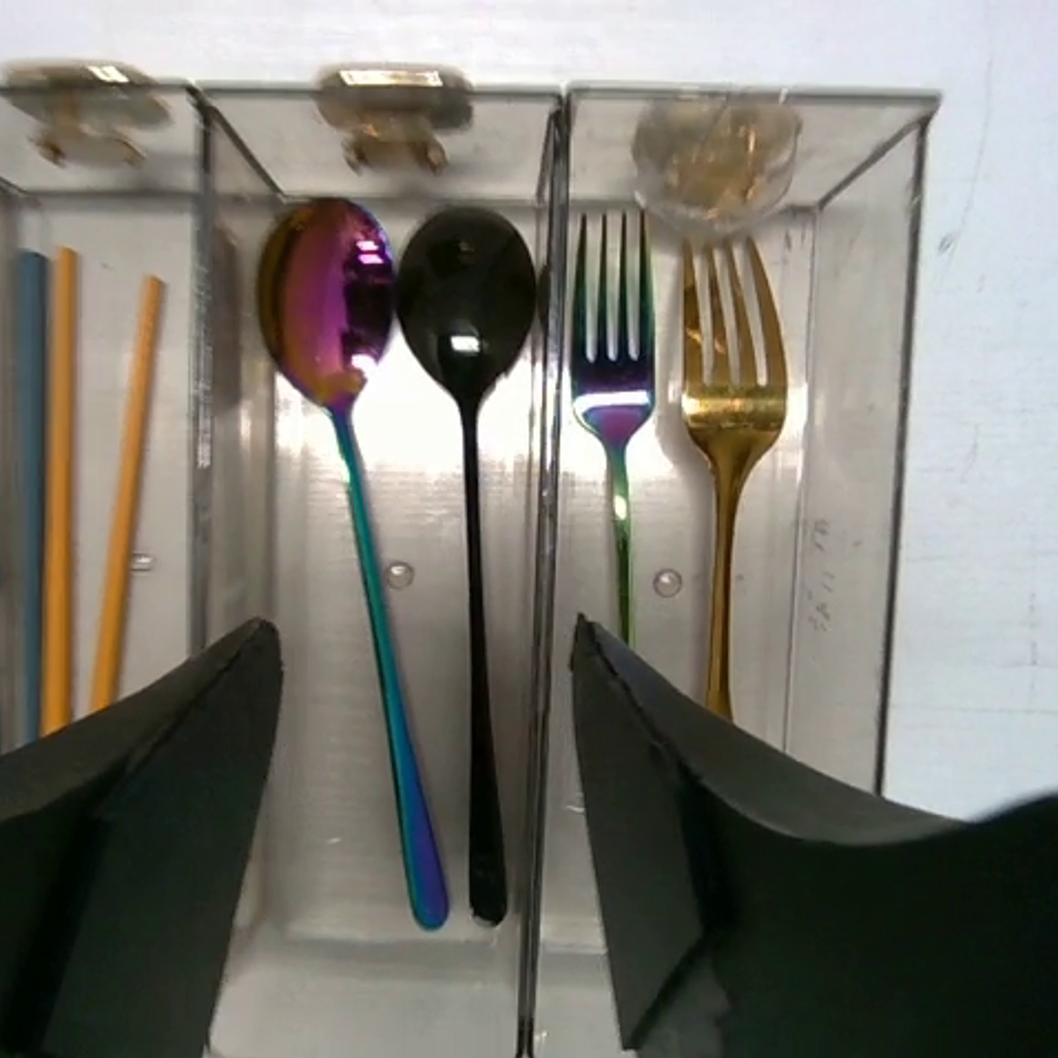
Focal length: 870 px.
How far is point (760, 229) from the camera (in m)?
0.246
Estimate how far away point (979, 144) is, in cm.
24.3
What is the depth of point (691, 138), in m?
0.197
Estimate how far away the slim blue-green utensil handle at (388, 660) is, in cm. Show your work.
Physical size ≈ 15.5 cm
Opposite edges: (348, 417), (433, 928)
Apparent size = √((433 − 348)² + (928 − 417)²) = 518 px
Depth = focal length × physical size / apparent size = 870 × 15.5 / 518 = 26.0 cm
